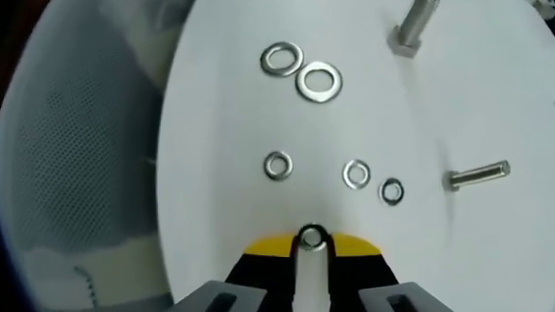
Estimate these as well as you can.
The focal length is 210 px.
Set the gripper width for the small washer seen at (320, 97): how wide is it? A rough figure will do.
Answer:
It measures about 3 centimeters.
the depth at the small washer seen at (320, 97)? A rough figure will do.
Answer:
Looks like 15 centimeters.
